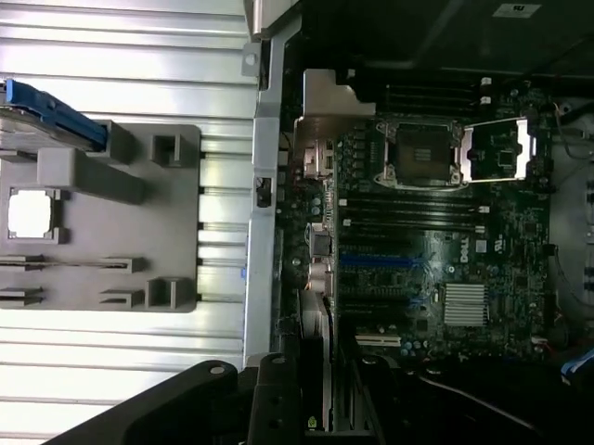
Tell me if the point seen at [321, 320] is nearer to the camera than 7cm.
no
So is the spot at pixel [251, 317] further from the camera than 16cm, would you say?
yes
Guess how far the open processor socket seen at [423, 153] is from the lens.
approximately 38.9cm
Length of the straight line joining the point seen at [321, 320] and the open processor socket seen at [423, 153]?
approximately 30.1cm
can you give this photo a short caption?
robot gripper over an open computer beside a parts tray
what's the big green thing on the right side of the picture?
a computer motherboard
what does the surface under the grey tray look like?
it's shiny silver metal with ridges running across it.
